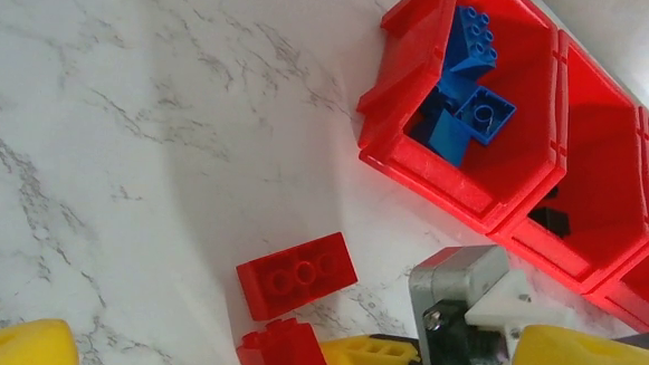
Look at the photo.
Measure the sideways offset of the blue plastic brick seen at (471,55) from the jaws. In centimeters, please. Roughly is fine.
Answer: 13 cm to the right.
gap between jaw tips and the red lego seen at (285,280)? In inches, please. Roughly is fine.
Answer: 6 in.
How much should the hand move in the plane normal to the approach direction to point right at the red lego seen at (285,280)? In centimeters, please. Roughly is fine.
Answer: 1 cm to the left; 8 cm down.
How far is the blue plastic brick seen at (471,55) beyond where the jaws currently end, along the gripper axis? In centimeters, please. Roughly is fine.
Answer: 27 cm.
